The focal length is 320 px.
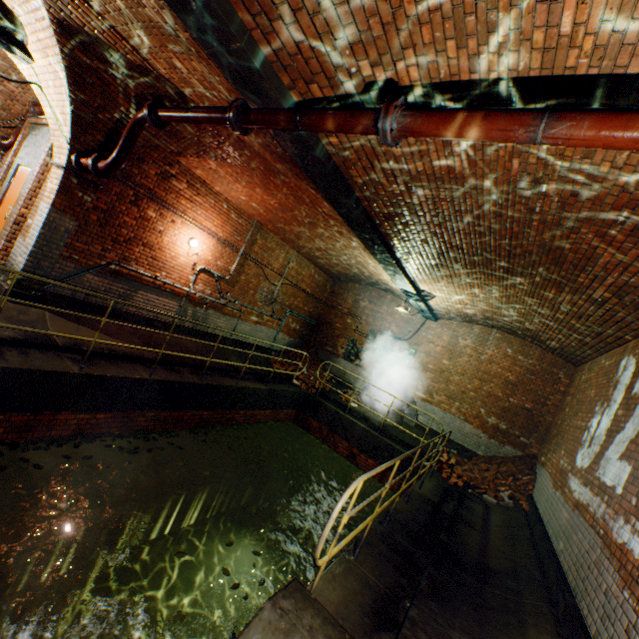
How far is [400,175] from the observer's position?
427 cm

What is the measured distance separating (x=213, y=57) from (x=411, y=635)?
5795mm

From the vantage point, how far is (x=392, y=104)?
8.65ft

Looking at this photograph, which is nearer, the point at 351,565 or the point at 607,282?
the point at 351,565

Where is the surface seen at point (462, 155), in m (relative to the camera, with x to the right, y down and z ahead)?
(1.61, -1.85, 3.60)

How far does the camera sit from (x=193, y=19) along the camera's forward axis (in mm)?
2779

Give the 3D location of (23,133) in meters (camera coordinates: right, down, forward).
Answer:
(-7.29, -4.59, 7.87)

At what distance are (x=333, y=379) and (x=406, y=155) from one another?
34.7 feet

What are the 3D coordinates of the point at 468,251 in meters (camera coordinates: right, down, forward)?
(2.76, -1.26, 5.90)

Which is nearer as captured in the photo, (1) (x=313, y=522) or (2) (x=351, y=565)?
(2) (x=351, y=565)

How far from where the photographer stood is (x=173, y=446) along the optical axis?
24.5 ft

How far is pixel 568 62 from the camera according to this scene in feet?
7.44

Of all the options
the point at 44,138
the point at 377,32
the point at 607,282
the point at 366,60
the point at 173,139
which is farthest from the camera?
the point at 44,138

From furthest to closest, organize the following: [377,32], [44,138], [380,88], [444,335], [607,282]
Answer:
[444,335]
[44,138]
[607,282]
[380,88]
[377,32]

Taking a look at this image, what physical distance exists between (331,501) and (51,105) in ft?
38.5

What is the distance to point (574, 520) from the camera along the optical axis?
15.5ft

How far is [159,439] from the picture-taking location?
23.1 feet

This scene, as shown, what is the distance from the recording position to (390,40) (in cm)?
260

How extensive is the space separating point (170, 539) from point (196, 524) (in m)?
0.88

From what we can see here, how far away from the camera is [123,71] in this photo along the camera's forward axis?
16.0 ft

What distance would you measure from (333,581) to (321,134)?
4980mm

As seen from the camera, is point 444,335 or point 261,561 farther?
point 444,335

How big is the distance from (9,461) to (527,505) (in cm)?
1015
